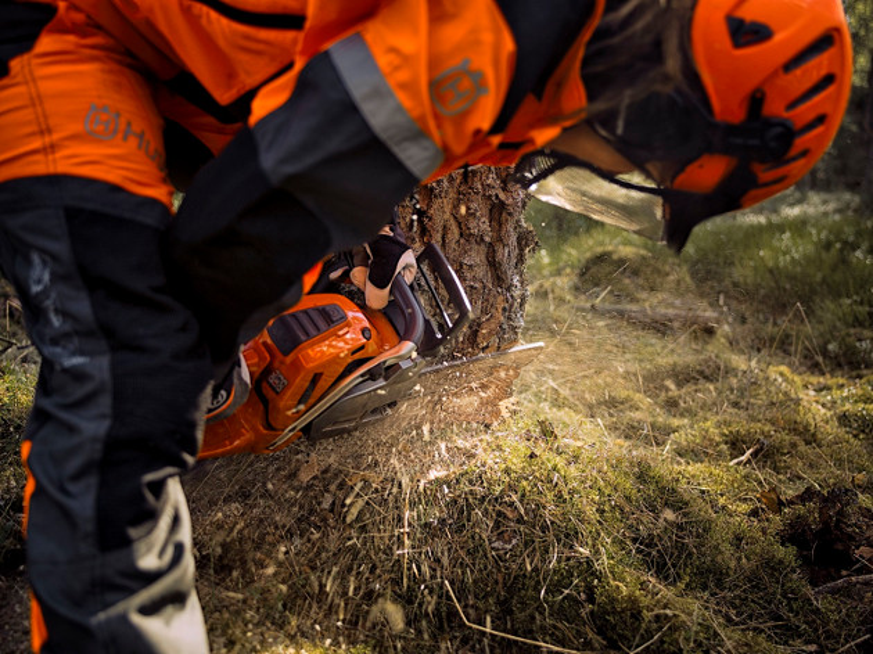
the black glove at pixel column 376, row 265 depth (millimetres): 1224
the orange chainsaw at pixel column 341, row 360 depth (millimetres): 1198
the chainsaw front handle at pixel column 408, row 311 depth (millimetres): 1255
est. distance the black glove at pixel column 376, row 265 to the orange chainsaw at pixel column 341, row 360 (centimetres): 14.3
